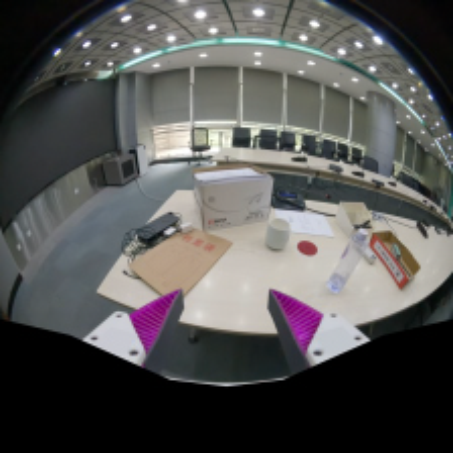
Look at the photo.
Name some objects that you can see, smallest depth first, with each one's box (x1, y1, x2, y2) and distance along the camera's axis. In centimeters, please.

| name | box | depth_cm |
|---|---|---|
| clear plastic bottle | [328, 229, 368, 293] | 40.6 |
| white cup | [265, 218, 291, 251] | 61.8 |
| red coaster | [297, 241, 318, 257] | 68.0 |
| black power adapter | [138, 212, 180, 243] | 68.7 |
| white cardboard box | [194, 164, 273, 231] | 72.0 |
| beige box | [336, 202, 374, 239] | 77.6 |
| white paper sheet | [194, 168, 263, 182] | 81.3 |
| white paper sheet | [275, 210, 334, 237] | 83.4 |
| black office chair | [233, 127, 251, 148] | 437.5 |
| black office chair | [255, 129, 277, 150] | 437.8 |
| black office chair | [190, 127, 210, 166] | 440.2 |
| black office chair | [322, 140, 336, 160] | 440.7 |
| black office chair | [301, 133, 318, 156] | 458.7 |
| black office chair | [279, 131, 295, 152] | 458.8 |
| black office chair | [338, 144, 350, 164] | 462.3 |
| black office chair | [352, 148, 362, 166] | 470.8 |

